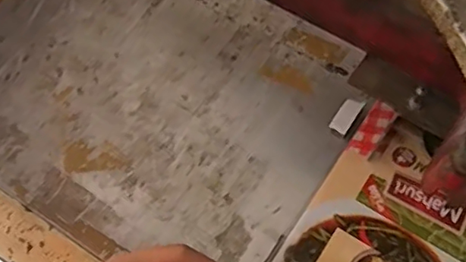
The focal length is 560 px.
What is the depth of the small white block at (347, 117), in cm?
37.4
